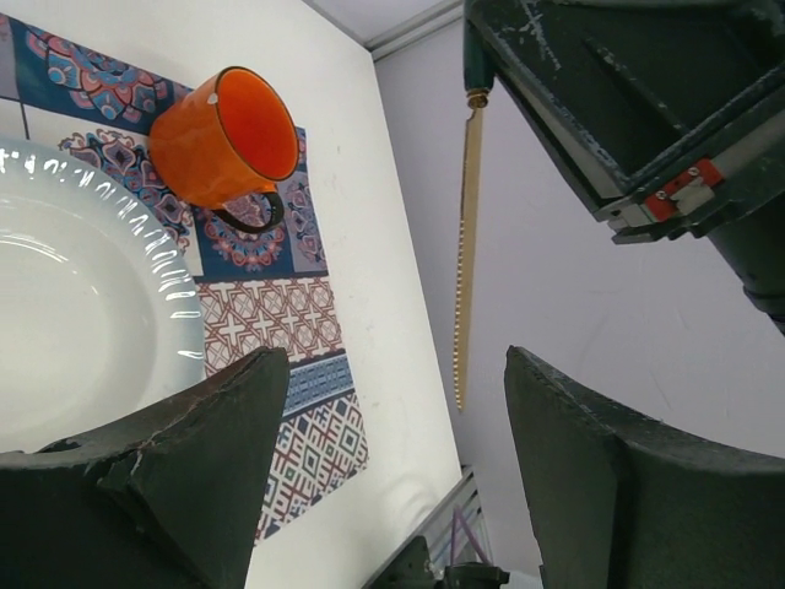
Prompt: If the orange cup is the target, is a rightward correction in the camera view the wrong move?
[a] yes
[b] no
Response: a

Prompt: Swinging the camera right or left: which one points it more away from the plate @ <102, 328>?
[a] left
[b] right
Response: b

